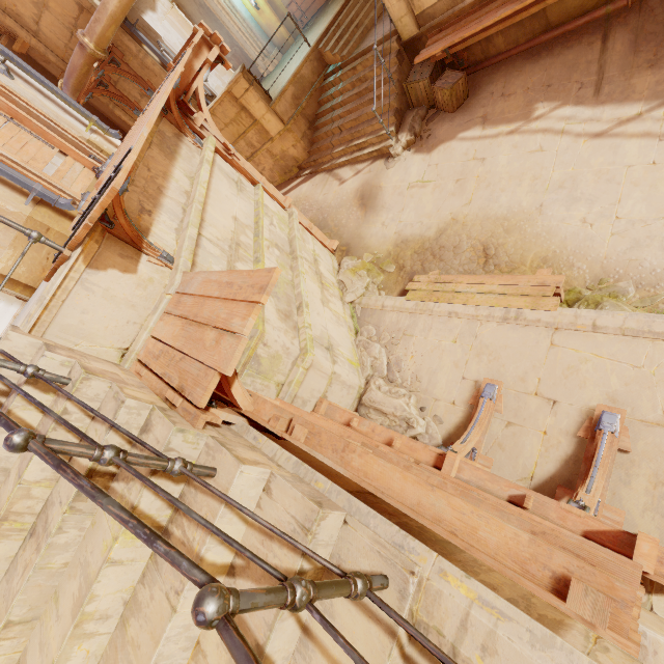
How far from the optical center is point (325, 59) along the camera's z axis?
10.3 meters

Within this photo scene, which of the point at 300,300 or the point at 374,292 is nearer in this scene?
the point at 300,300

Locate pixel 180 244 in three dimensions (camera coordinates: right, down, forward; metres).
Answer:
(-1.98, -1.14, 4.32)

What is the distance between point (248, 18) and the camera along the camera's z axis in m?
11.2

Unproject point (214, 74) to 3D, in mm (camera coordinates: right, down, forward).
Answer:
(-3727, -8160, 10508)

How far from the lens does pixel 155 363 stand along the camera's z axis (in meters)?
3.24

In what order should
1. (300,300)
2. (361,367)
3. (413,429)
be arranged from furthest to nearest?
(361,367), (300,300), (413,429)

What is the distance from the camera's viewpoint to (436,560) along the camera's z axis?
152 centimetres

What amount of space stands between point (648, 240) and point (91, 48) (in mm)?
13337

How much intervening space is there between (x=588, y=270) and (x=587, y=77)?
4383mm

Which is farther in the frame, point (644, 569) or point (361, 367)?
point (361, 367)

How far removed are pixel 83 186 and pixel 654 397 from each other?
954 cm

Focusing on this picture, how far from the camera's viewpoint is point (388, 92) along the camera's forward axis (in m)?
8.84

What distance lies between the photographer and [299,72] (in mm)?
10156

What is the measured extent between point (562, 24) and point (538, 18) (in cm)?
50

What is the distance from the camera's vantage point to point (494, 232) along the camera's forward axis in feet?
22.0

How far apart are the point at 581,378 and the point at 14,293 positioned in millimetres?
8867

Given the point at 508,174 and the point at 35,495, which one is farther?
the point at 508,174

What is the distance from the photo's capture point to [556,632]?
1362 millimetres

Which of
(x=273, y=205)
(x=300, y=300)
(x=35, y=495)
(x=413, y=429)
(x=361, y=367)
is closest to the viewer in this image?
(x=35, y=495)

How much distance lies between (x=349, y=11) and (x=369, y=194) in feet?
19.3

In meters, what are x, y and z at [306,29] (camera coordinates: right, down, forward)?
(-0.89, -10.54, 11.57)

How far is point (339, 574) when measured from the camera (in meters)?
1.45
